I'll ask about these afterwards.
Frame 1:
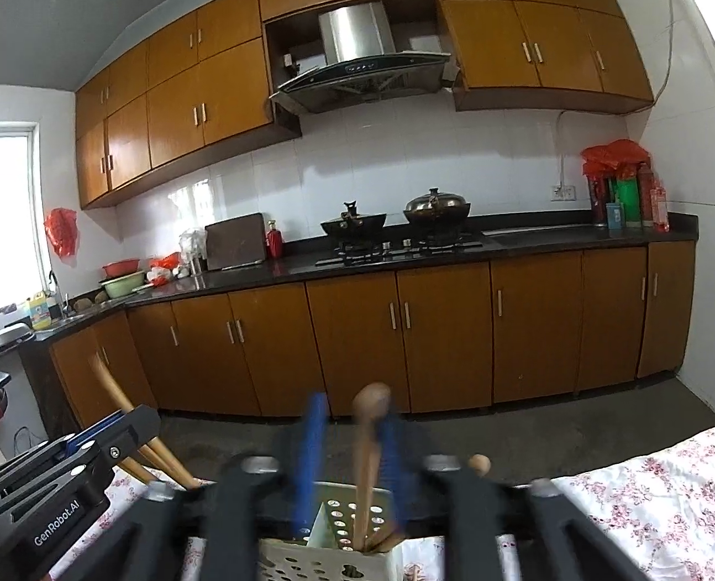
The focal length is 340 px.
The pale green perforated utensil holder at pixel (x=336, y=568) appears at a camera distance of 0.6 feet.
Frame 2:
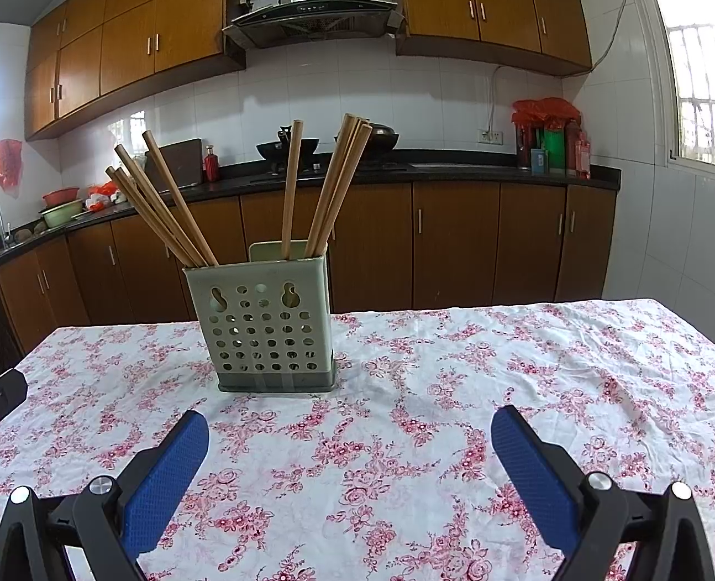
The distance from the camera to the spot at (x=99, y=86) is 4.2 feet.
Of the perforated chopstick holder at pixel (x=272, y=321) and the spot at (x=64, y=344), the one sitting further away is the spot at (x=64, y=344).
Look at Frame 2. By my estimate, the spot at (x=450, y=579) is 0.5 feet from the camera.
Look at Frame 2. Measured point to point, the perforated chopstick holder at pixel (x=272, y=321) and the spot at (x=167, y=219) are 0.4 feet apart.
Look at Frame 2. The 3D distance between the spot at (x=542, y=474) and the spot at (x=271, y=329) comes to 0.9 feet.
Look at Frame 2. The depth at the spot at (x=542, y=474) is 0.2 feet.
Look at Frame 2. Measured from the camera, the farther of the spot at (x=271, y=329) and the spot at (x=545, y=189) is the spot at (x=545, y=189).
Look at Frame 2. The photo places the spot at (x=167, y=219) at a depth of 0.8 feet.
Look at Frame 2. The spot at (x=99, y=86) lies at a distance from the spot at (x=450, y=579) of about 7.8 feet.
